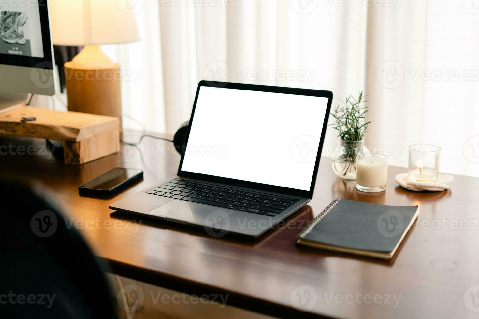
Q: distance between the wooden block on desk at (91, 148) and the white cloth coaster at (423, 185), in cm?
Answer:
Straight line: 76.3 cm.
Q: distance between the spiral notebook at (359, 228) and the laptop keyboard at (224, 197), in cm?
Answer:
Straight line: 28.1 cm.
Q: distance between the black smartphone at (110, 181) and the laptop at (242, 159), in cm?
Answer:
Straight line: 27.9 cm.
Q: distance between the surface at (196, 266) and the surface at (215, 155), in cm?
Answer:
Straight line: 37.0 cm.
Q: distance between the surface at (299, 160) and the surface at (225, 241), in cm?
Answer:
Straight line: 25.7 cm.
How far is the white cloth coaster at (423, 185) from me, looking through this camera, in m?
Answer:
1.422 m from the camera.
